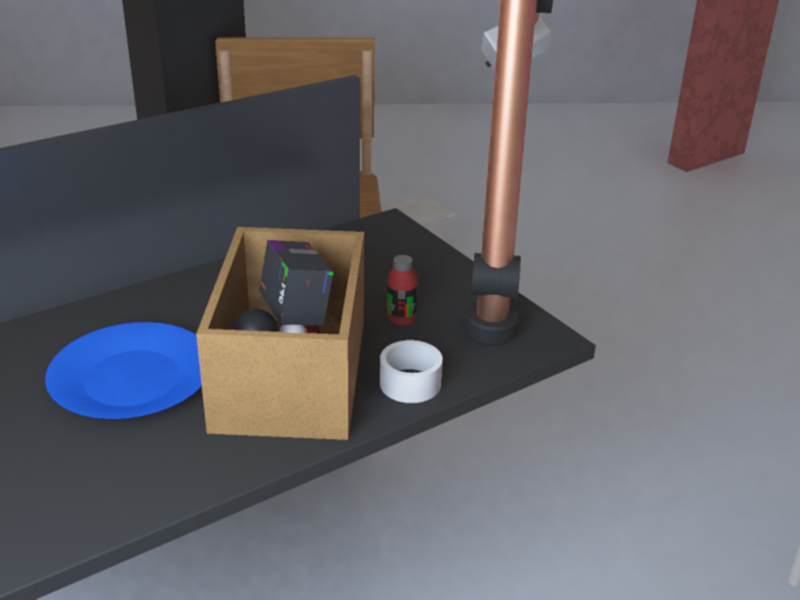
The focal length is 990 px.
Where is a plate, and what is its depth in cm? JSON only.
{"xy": [126, 370], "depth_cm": 150.8}
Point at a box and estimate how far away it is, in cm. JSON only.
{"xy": [295, 283], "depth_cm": 138.7}
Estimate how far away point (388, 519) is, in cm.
231.0
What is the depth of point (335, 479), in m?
2.421
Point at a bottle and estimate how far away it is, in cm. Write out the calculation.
Pixel: (402, 292)
Endpoints: (402, 255), (402, 324)
Span in pixels = 324 - 255 = 69 px
True span: about 11.8 cm
Distance = focal length * true span / span in pixels = 990 * 11.8 / 69 = 169.3 cm
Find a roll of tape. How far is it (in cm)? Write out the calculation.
Pixel: (410, 383)
Endpoints: (380, 372), (441, 372)
Span in pixels = 441 - 380 = 61 px
True span: about 9.0 cm
Distance = focal length * true span / span in pixels = 990 * 9.0 / 61 = 146.1 cm
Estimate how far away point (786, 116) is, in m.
4.538
